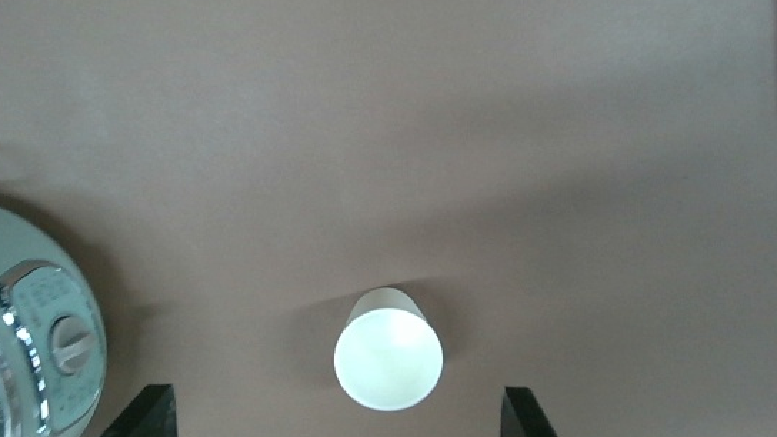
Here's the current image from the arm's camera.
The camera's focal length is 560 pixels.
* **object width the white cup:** 0.080 meters
